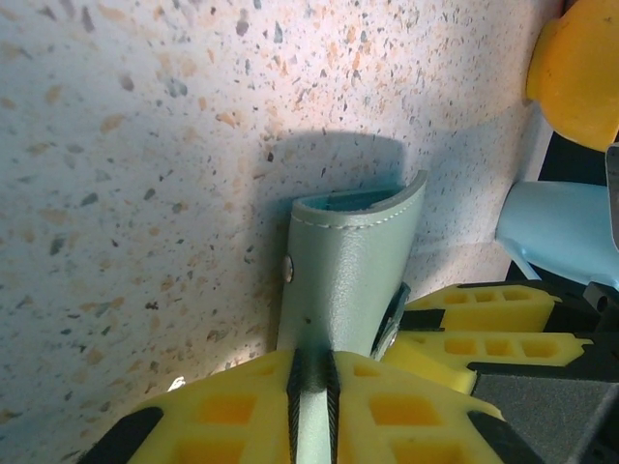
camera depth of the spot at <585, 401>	101 mm.
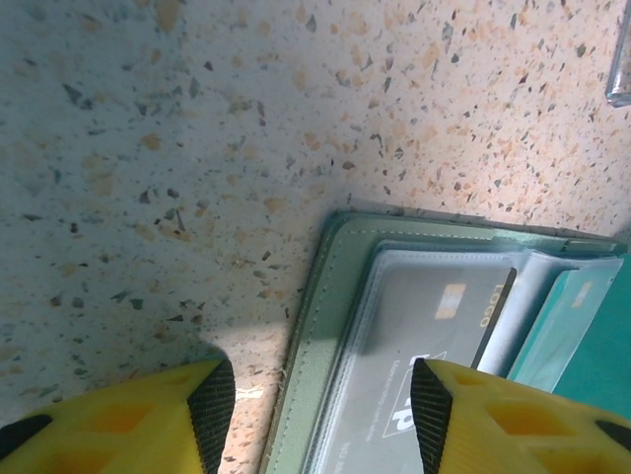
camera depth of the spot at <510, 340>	134 mm.
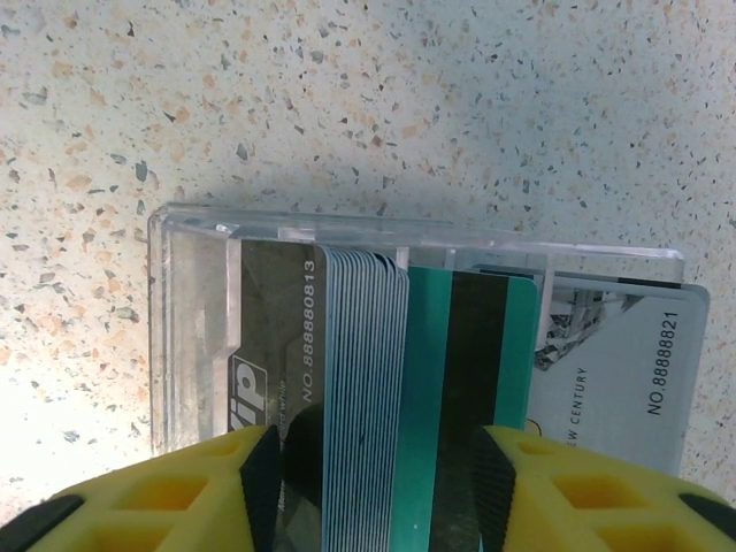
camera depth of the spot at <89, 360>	120 mm.
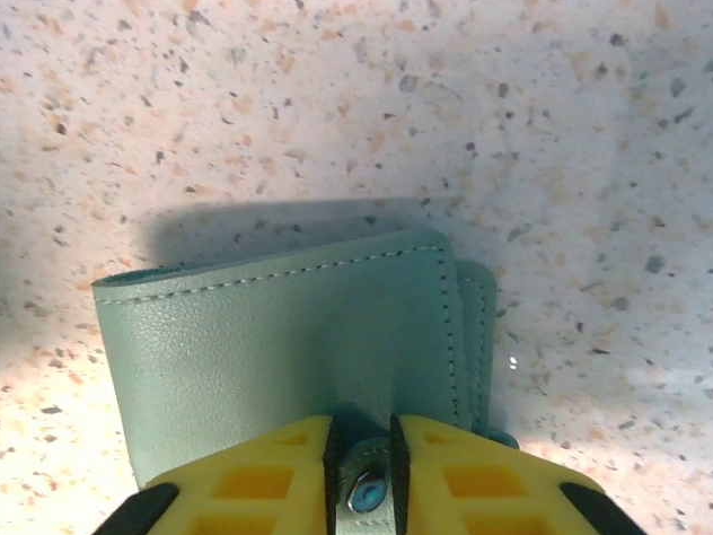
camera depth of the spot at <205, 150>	92 mm.
